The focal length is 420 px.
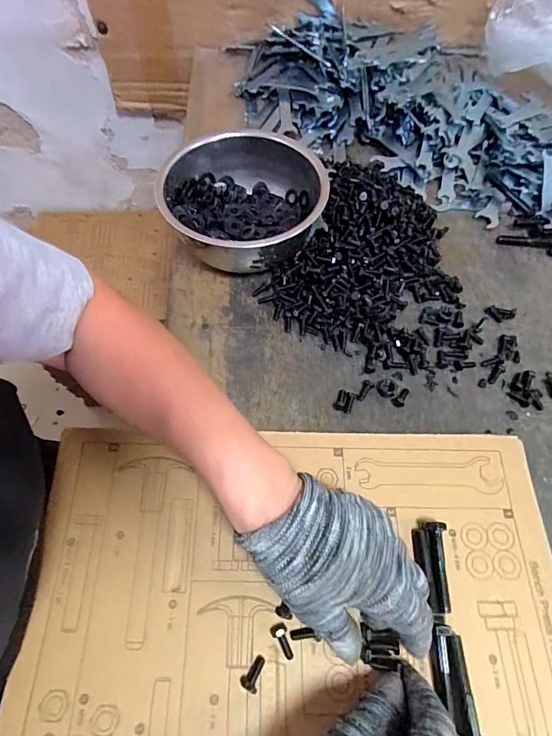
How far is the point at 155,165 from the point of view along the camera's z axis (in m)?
0.865

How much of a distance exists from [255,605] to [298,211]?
1.319 feet

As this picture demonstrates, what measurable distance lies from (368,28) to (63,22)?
1.468 ft

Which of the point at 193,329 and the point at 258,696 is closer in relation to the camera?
the point at 258,696

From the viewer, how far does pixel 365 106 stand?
0.568 meters

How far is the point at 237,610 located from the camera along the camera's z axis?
0.951ft

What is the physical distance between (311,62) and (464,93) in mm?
218

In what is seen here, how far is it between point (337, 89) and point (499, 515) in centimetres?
55.4

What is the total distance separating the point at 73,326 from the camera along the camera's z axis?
0.285m

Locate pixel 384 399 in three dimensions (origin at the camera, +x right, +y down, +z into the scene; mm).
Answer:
(101, 30, 395)

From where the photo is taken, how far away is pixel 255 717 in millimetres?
261

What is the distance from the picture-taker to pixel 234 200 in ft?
1.622

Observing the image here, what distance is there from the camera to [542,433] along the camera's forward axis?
391mm

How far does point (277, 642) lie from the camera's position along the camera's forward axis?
283mm

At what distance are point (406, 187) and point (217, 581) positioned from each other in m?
0.490

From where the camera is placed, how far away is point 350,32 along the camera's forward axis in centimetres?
62.3

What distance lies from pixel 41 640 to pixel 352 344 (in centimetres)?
34.6

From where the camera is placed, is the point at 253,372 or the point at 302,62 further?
the point at 302,62

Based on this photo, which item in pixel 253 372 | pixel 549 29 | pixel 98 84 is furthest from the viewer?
pixel 98 84

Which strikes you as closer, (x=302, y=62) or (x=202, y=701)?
(x=202, y=701)

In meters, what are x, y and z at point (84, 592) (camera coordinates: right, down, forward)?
(-0.136, 0.159, 0.290)

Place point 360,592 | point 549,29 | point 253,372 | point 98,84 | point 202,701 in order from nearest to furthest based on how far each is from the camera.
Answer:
point 360,592 < point 202,701 < point 253,372 < point 549,29 < point 98,84

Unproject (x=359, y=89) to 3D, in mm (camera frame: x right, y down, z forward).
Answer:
(111, -370, 574)
